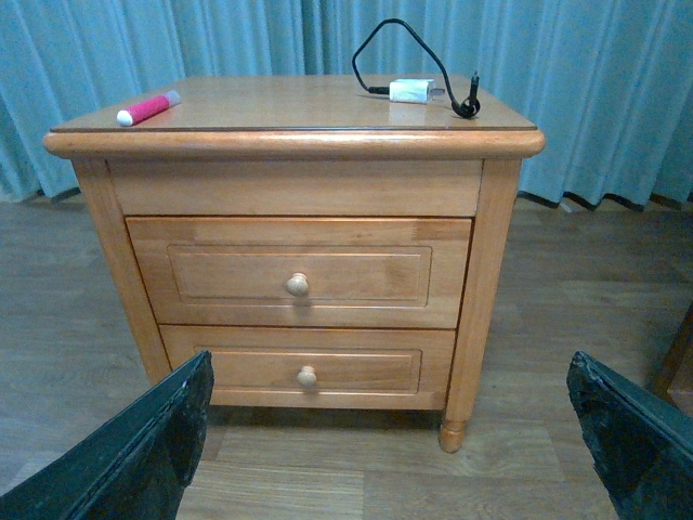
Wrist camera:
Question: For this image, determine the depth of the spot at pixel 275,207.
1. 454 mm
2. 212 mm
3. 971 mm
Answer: 1.

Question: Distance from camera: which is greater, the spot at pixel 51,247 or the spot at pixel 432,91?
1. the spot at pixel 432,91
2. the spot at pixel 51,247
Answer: 2.

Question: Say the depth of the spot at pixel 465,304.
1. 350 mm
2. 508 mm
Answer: 2.

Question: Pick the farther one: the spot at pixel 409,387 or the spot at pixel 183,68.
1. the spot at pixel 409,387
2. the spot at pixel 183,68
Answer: 2.

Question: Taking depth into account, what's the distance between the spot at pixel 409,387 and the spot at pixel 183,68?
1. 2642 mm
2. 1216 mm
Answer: 2.

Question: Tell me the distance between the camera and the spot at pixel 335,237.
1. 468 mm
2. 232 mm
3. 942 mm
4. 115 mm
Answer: 1.

